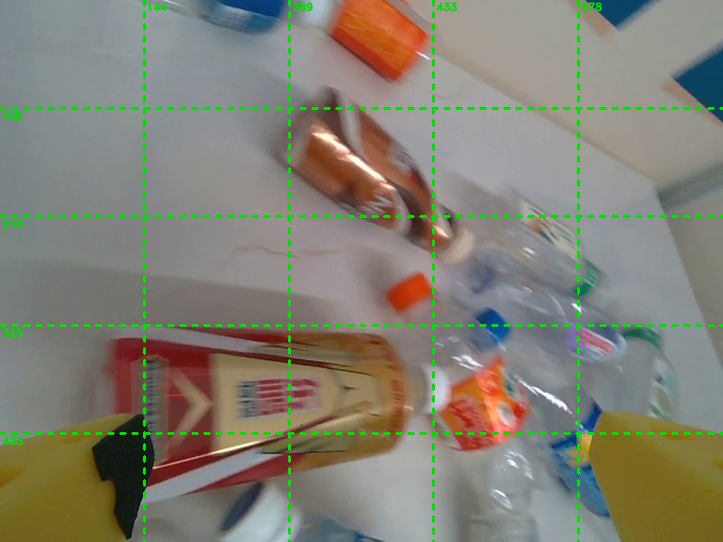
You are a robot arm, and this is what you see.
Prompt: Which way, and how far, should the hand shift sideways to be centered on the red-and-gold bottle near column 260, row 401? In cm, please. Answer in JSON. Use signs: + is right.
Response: {"right_cm": -4.3}

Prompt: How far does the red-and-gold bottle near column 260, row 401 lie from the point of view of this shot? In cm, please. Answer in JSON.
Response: {"value_cm": 17.7}

